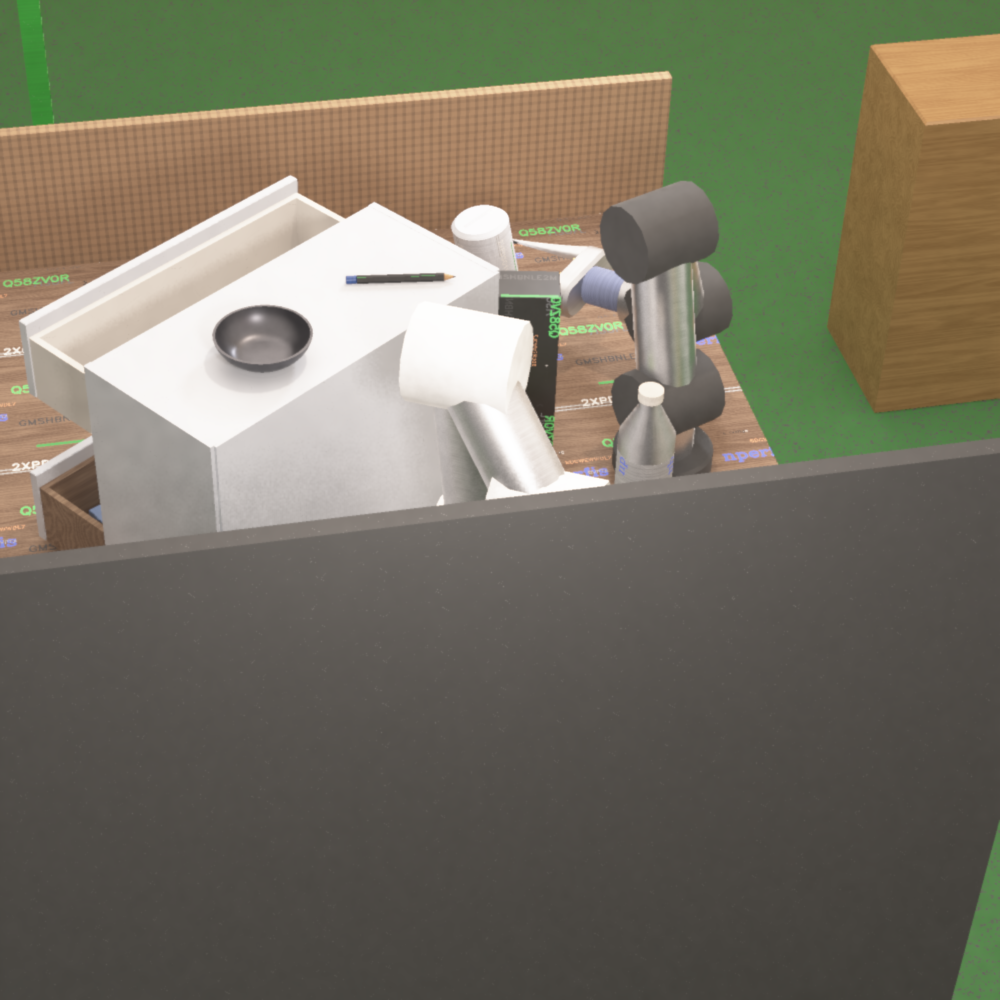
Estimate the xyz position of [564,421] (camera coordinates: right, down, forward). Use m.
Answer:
(0.085, -0.104, 2.867)

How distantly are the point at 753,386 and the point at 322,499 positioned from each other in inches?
72.26

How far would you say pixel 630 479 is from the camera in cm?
261.8

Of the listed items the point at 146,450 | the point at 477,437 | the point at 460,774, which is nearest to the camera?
the point at 460,774

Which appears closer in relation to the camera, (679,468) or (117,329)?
(117,329)

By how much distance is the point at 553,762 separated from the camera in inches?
80.56

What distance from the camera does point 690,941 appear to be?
89.60 inches

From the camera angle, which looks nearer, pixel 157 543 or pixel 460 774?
pixel 157 543

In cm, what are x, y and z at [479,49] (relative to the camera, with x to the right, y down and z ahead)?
(-4.8, -105.3, 508.0)

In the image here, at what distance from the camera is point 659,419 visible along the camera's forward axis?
2.58m

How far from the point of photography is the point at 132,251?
311.5 centimetres

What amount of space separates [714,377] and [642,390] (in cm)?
17.6

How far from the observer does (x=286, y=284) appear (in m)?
2.47

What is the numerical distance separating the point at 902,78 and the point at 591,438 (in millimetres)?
1279

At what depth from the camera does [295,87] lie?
492.5 centimetres

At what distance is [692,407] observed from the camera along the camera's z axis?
2.69m

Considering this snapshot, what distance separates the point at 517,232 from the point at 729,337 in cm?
112.6
